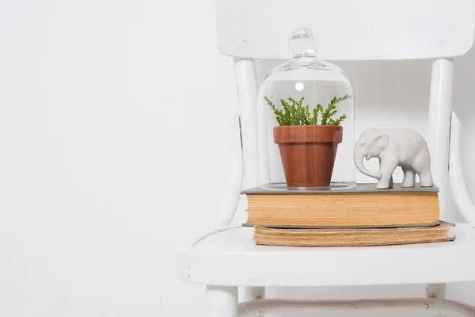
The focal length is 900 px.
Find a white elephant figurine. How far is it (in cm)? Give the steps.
Location: (394, 156)
Opposite edges: (355, 144), (430, 167)
Size in the image = sqrt((430 - 355)**2 + (167 - 144)**2) = 78 px
True size ~ 9.5 cm
Depth = focal length * true size / size in the image = 900 * 9.5 / 78 = 109.6 cm
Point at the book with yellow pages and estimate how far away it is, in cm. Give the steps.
Location: (353, 235)
Opposite edges: (253, 237), (453, 235)
Size in the image = sqrt((453 - 253)**2 + (237 - 235)**2) = 200 px
True size ~ 22.6 cm
Depth = focal length * true size / size in the image = 900 * 22.6 / 200 = 101.7 cm
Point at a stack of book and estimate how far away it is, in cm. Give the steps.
Location: (347, 217)
Opposite edges: (248, 217), (453, 223)
Size in the image = sqrt((453 - 248)**2 + (223 - 217)**2) = 205 px
True size ~ 23.4 cm
Depth = focal length * true size / size in the image = 900 * 23.4 / 205 = 102.7 cm
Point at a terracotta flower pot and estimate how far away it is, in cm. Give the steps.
Location: (308, 153)
Opposite edges: (305, 186), (310, 125)
Size in the image = sqrt((310 - 305)**2 + (186 - 125)**2) = 61 px
True size ~ 7.6 cm
Depth = focal length * true size / size in the image = 900 * 7.6 / 61 = 112.1 cm
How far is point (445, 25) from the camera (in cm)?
137.1
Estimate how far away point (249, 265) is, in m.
0.980
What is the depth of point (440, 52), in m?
1.375
